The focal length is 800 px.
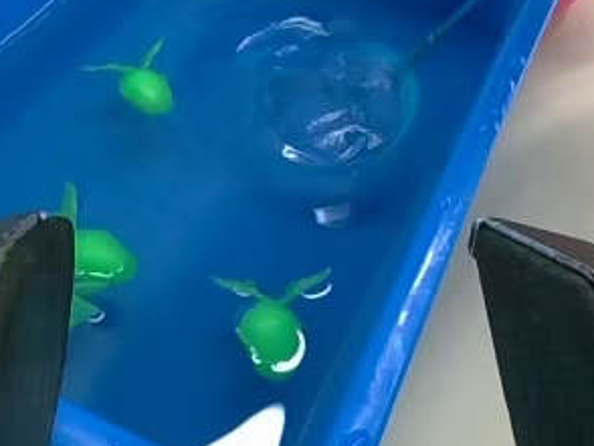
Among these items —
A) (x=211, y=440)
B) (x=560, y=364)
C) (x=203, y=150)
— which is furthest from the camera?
(x=203, y=150)

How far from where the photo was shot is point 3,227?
81mm

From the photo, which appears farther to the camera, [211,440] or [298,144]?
[298,144]

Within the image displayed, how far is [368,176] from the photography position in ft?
0.886

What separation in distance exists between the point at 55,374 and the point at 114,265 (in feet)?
0.466

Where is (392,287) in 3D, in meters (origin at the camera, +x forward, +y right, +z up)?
(0.180, 0.021, -0.014)

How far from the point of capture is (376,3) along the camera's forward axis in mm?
347

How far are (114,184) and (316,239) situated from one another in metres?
0.067

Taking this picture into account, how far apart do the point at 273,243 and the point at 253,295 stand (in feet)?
0.067

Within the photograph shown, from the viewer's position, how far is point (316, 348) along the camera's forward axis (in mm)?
222

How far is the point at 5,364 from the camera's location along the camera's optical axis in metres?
0.066

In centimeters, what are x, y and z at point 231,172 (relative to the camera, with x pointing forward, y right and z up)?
(26.1, -2.2, 1.6)

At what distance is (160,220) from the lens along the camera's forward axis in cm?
24.5

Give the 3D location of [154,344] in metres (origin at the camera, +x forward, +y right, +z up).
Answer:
(0.216, -0.039, -0.033)

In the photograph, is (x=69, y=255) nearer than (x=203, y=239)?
Yes

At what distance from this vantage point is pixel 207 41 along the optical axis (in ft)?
1.019

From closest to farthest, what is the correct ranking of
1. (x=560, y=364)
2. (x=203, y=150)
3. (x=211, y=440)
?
(x=560, y=364), (x=211, y=440), (x=203, y=150)

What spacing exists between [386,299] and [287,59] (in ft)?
0.511

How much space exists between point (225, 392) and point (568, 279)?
0.145 meters

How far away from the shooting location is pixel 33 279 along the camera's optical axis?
78 mm

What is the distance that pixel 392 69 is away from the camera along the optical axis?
0.317m

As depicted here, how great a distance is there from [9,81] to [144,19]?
6.6 cm
